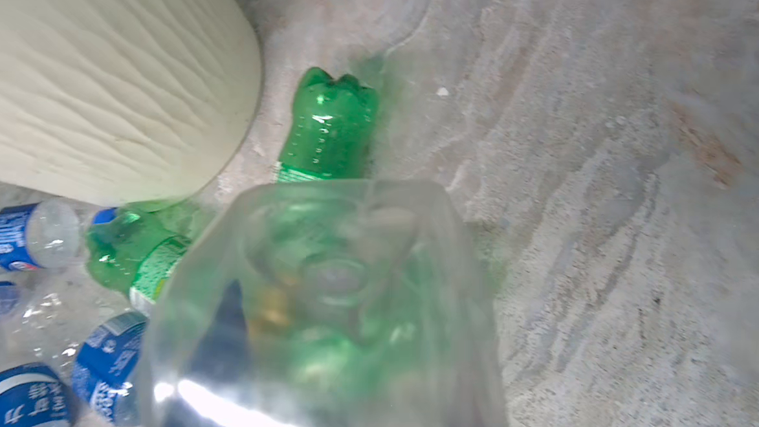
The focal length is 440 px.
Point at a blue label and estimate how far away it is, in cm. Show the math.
Position in the image: (10, 224)
Edge pixels: (11, 207), (14, 270)
Size in the image = √((14 - 11)² + (270 - 207)²) = 63 px
Actual size ≈ 5.1 cm
Depth = focal length × actual size / size in the image = 440 × 5.1 / 63 = 35.6 cm
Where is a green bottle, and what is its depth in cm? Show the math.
Position in the image: (324, 151)
Edge pixels: (293, 123), (369, 140)
Size in the image = √((369 - 293)² + (140 - 123)²) = 78 px
Actual size ≈ 5.4 cm
Depth = focal length × actual size / size in the image = 440 × 5.4 / 78 = 30.5 cm
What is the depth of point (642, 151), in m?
0.286
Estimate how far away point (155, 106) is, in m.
0.292
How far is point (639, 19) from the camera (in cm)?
31.1
